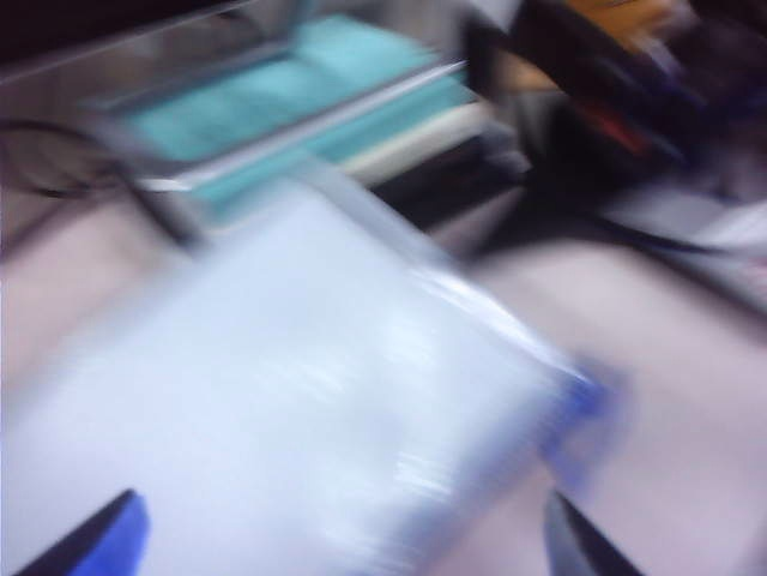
- the bag at (300, 397) lateral side: Left
- the bag at (300, 397) depth (from camera): 13.9 in
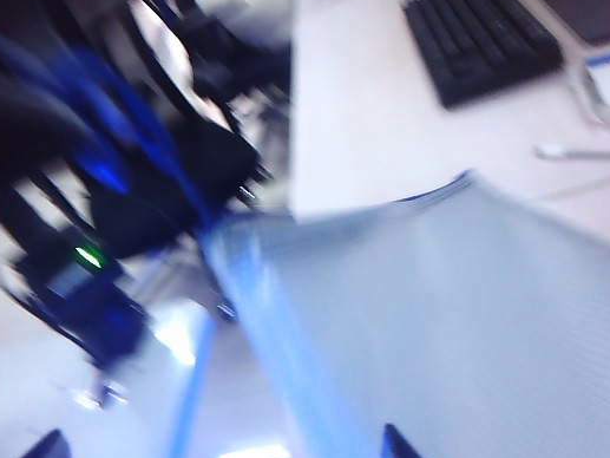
- the bag at (464, 334) lateral side: Right
- the bag at (464, 334) depth (from camera): 15.7 in
